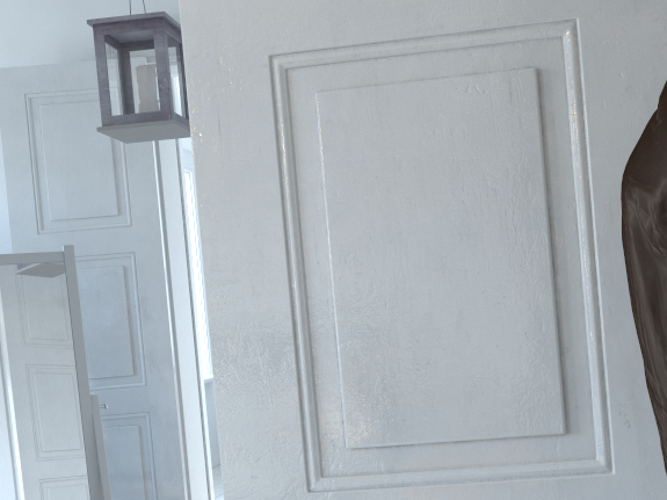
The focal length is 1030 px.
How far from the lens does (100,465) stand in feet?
13.2

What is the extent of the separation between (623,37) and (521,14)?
138mm

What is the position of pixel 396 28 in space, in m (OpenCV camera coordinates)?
(0.09, -0.30, 1.42)

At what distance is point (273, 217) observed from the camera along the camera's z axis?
1446mm

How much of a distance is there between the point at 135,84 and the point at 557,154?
6.32 ft

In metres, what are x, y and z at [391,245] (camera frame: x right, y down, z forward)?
(0.08, -0.01, 1.41)

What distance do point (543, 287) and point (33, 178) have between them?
379 cm

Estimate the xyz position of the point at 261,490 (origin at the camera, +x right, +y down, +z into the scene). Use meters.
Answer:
(-0.10, 0.34, 1.43)

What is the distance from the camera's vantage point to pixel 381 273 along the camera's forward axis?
1408 millimetres

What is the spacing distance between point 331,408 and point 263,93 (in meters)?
0.45

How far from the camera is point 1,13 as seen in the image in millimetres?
5028

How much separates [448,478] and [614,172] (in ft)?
1.54

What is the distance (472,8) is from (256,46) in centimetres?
30

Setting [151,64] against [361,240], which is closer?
[361,240]

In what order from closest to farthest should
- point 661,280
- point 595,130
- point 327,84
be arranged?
point 661,280
point 595,130
point 327,84

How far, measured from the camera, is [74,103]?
4.77 m

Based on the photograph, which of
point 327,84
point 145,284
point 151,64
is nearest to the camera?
point 327,84

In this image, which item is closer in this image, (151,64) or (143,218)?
(151,64)

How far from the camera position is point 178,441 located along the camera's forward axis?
4655mm

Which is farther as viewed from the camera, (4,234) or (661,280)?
(4,234)

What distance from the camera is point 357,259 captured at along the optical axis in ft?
4.65

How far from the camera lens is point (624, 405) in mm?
1326

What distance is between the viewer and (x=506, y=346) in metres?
1.37
